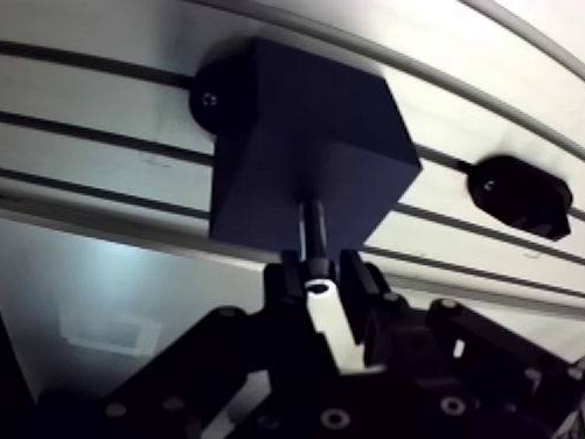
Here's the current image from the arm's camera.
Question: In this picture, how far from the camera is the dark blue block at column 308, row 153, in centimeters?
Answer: 18

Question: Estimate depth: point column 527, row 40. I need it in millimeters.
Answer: 213

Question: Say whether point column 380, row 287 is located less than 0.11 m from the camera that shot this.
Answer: No.

